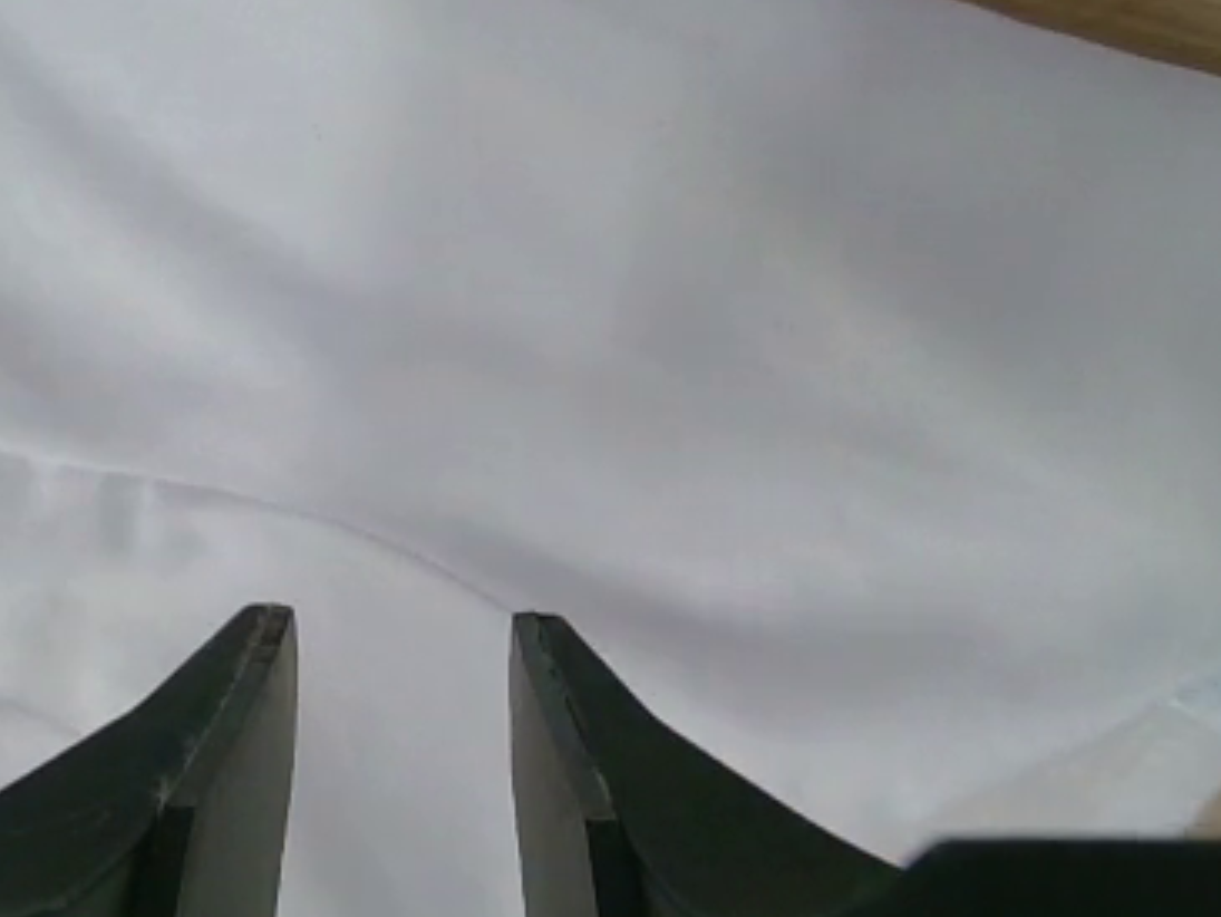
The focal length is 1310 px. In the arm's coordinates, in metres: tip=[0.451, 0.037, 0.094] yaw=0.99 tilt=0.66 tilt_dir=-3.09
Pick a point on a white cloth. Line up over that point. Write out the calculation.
White cloth: pixel (1, 185)
Spot straight below the gripper: (606, 433)
Error right in the image ≈ -0.124 m
Error up in the image ≈ 0.034 m
Image right, in the arm's axes = (cos(yaw), sin(yaw)) = (cos(0.99), sin(0.99)) = (0.549, 0.836)
Image up, in the arm's axes = (-sin(yaw), cos(yaw)) = (-0.836, 0.549)
Move = error right × image right + error up × image up = -0.124 × (0.549, 0.836) + 0.034 × (-0.836, 0.549) = (-0.097, -0.085) m
Target = tip + move = (0.451, 0.037) + (-0.097, -0.085) = (0.354, -0.048) m
Distance to move = √((-0.097)² + (-0.085)²) = 0.129 m
Already lined up (within 0.02 m)? 0.129 ≥ 0.02, so no
